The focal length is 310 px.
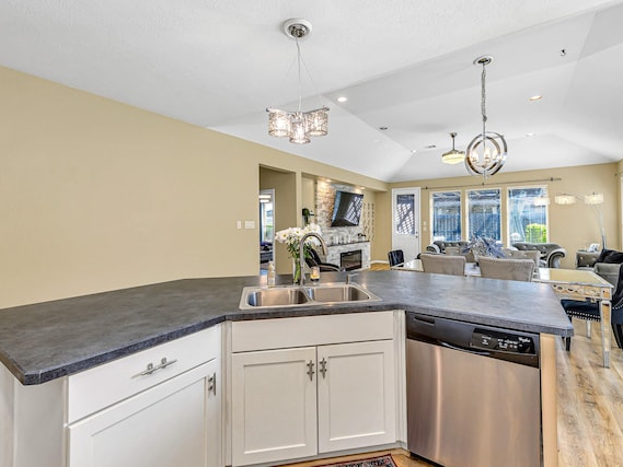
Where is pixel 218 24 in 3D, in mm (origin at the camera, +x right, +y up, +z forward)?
(-598, 1348, 2014)

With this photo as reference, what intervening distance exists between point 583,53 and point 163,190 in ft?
14.9

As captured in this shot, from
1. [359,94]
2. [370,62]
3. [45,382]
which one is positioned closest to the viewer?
[45,382]

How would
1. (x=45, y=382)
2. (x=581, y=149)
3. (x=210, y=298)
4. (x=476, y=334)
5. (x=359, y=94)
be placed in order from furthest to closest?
(x=581, y=149) → (x=359, y=94) → (x=210, y=298) → (x=476, y=334) → (x=45, y=382)

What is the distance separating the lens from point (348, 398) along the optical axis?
159 centimetres

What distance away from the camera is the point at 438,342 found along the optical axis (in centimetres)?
150

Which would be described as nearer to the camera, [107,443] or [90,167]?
[107,443]

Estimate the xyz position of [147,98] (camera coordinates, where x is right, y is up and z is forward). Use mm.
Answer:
(-1635, 1344, 3124)

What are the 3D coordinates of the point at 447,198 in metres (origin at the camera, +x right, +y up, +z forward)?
(3.94, 1.01, 8.98)

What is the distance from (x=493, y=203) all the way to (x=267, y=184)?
6162mm

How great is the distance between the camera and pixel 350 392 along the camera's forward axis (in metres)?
1.59

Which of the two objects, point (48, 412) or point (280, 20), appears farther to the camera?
point (280, 20)

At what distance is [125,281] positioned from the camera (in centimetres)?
323

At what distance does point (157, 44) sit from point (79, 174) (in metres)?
1.48

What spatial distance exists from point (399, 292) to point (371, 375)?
0.50 meters

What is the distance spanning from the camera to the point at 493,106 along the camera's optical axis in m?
4.49

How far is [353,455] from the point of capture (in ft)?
5.51

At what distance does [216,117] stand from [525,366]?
3653 mm

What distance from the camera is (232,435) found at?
1.49 meters

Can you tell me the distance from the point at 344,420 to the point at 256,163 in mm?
3860

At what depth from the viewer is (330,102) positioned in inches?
167

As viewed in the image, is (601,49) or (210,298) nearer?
(210,298)

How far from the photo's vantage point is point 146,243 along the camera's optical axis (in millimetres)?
3389
